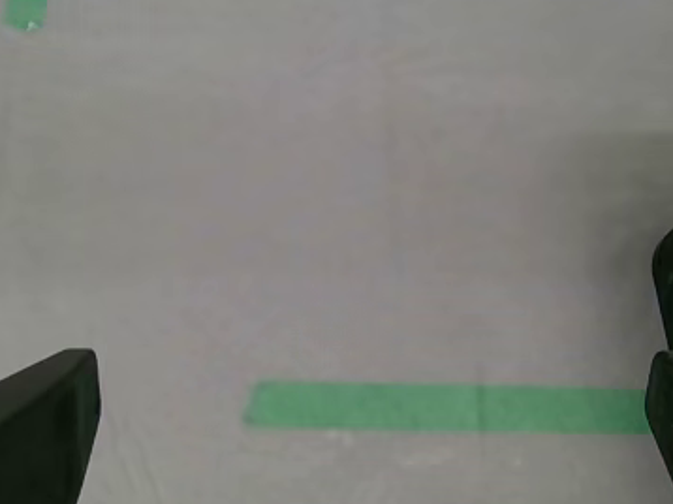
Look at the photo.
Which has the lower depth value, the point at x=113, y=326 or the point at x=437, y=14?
The point at x=113, y=326
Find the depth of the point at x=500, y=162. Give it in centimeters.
~33.8 cm
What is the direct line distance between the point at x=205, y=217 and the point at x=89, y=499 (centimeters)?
~12.3 cm
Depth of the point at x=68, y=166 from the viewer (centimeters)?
~31.9 cm
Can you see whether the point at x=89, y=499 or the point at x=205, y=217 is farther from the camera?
The point at x=205, y=217
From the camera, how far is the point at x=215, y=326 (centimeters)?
~30.1 cm
